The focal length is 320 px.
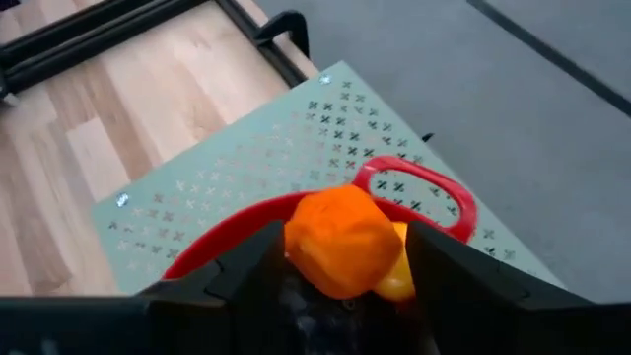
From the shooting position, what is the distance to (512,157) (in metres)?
1.285

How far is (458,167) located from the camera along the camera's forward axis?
4.189 ft

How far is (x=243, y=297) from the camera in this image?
6.5cm

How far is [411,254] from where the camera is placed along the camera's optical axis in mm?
102

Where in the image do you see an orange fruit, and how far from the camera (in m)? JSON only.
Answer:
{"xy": [340, 239], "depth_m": 0.102}

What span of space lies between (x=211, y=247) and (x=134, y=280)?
10.1 centimetres

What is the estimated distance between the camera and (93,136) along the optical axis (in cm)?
40.4

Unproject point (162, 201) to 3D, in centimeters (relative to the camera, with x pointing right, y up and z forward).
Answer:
(-10.5, -1.5, 21.6)

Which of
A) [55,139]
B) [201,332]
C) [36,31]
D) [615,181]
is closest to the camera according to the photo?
[201,332]

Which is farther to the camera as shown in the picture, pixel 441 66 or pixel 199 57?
pixel 441 66

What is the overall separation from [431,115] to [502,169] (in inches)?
14.01

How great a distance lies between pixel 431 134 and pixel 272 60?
3.378 feet

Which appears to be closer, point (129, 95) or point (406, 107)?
point (129, 95)

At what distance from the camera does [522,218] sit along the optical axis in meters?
1.178

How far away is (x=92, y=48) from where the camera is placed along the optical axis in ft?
1.498

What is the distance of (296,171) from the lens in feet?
0.725

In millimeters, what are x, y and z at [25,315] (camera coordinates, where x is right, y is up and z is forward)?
(-32, -15, 35)

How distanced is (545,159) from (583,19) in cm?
88.0
